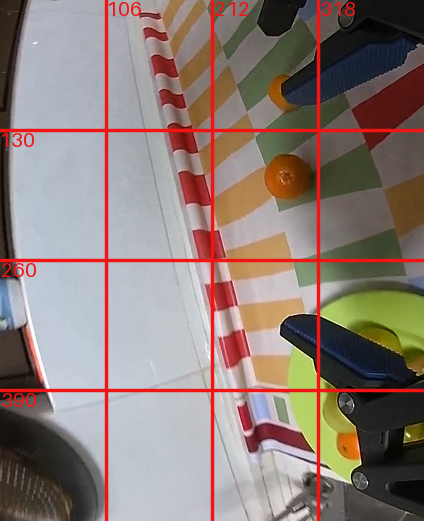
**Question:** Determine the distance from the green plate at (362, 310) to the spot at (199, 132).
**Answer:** Approx. 30.5 centimetres.

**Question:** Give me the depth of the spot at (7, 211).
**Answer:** Approx. 33.8 centimetres.

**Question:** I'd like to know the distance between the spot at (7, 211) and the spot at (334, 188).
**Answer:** Approx. 39.1 centimetres.

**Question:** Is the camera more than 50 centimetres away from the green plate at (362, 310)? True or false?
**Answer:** False.

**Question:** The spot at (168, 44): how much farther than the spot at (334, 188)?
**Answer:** Approx. 17.0 centimetres.

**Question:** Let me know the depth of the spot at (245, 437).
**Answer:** Approx. 35.9 centimetres.

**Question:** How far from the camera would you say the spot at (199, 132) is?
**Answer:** Approx. 39.0 centimetres.

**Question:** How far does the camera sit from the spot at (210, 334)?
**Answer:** Approx. 37.8 centimetres.

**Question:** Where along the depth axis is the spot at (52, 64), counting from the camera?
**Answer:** Approx. 32.9 centimetres.

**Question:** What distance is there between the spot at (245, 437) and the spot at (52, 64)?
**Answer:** Approx. 58.6 centimetres.

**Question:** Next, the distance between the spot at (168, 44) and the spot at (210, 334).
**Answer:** Approx. 45.3 centimetres.

